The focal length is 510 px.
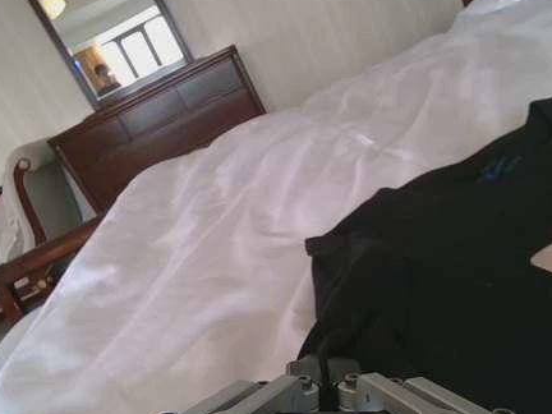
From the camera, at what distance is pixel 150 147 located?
2937 mm

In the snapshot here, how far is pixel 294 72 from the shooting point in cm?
343.6

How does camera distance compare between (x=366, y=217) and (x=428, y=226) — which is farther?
(x=366, y=217)

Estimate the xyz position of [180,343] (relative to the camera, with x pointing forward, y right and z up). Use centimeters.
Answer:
(38.6, -7.4, -10.6)

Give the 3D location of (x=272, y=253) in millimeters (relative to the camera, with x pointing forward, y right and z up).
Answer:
(492, -3, -46)

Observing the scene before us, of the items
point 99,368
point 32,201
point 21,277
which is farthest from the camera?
point 32,201

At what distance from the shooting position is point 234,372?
0.318m

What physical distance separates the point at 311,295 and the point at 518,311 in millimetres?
178

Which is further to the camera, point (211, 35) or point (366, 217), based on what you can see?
point (211, 35)

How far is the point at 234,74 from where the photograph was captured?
9.596 feet

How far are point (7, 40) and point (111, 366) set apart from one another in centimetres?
331.0

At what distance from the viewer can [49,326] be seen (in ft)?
1.757

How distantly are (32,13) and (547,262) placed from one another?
3471 millimetres

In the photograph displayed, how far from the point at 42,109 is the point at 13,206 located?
33.46 inches

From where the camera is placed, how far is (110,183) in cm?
294.7

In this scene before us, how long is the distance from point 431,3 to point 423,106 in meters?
3.118

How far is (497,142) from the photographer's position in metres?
0.445

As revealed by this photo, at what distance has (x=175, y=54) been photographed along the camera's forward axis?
327.1cm

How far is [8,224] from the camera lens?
9.322ft

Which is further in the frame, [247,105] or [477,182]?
[247,105]

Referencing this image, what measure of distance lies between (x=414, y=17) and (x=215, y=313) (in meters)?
3.486

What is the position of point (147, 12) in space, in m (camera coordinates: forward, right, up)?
(3.198, -0.778, 1.178)

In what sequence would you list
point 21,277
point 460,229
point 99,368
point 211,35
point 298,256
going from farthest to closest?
point 211,35 > point 21,277 > point 298,256 > point 99,368 > point 460,229
